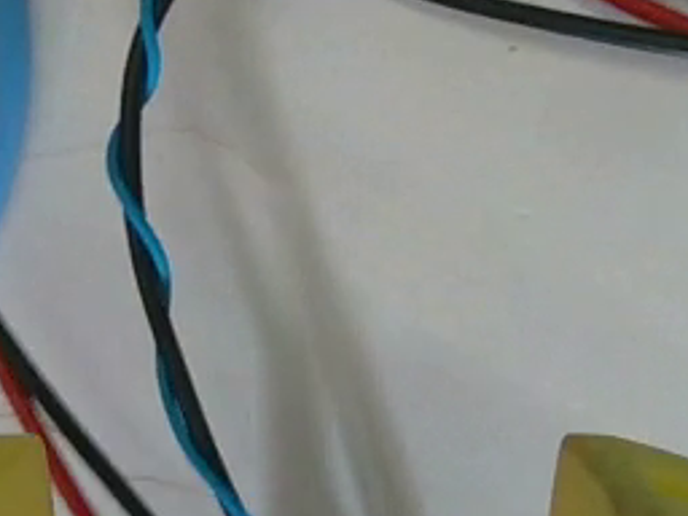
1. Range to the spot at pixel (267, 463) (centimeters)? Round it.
Around 19 centimeters
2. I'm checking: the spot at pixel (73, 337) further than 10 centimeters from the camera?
Yes
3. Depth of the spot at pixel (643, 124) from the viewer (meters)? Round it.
Around 0.15 meters
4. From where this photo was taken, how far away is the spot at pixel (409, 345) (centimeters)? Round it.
Around 17 centimeters
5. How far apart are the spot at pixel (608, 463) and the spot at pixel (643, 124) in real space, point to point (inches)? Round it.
Around 3 inches
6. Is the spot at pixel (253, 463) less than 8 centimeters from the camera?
No
